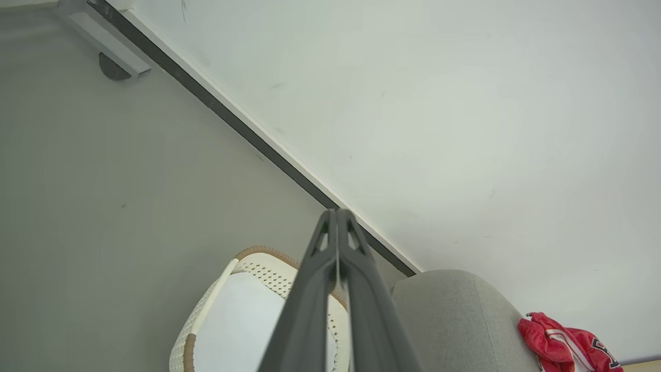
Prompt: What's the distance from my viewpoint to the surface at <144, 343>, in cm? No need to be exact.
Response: 38 centimeters or so.

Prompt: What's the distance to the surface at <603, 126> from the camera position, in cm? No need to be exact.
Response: Estimated at 56 centimeters.

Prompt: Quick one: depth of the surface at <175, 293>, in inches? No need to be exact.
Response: About 17 inches.

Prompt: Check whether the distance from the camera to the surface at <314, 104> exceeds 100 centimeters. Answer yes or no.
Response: No.

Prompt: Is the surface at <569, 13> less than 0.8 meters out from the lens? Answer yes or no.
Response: Yes.

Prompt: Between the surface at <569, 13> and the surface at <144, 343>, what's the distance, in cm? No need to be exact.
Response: About 95 centimeters.

